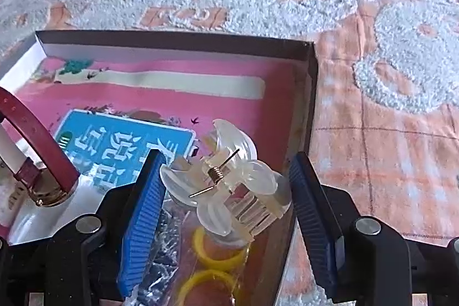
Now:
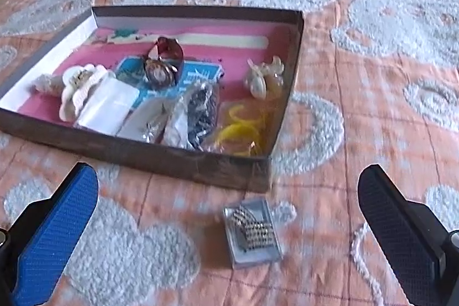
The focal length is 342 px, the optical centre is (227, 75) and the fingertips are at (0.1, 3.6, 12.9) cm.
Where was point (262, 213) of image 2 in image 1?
out of view
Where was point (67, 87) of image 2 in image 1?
out of view
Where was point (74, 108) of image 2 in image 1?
out of view
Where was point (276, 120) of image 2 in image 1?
[268, 264]
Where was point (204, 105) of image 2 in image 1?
[161, 237]
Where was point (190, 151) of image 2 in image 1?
out of view
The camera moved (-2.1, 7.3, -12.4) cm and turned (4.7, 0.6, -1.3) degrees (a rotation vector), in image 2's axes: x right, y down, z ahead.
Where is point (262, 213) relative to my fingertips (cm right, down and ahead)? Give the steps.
Match in image 1: out of view, so can't triangulate
Depth by eye ≈ 21.2 cm
Right of the camera ≈ 2.3 cm
Down from the camera ≈ 9.1 cm
Offset = (right, down, depth) - fingertips = (2.3, 9.1, 21.2) - (0.1, 3.6, 12.9) = (2.2, 5.5, 8.3) cm
Is that point where the fingertips would close? no
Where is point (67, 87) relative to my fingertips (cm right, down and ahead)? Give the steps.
Match in image 1: out of view, so can't triangulate
Depth by eye ≈ 31.3 cm
Right of the camera ≈ -15.9 cm
Down from the camera ≈ 1.1 cm
Offset = (right, down, depth) - fingertips = (-15.9, 1.1, 31.3) - (0.1, 3.6, 12.9) = (-16.0, -2.5, 18.4) cm
Is that point where the fingertips would close? no
